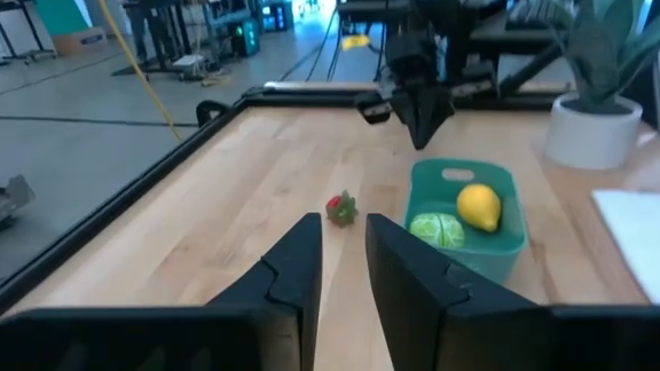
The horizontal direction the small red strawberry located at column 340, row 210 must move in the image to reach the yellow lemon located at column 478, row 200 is right.
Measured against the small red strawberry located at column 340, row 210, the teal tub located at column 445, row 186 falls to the right in the image.
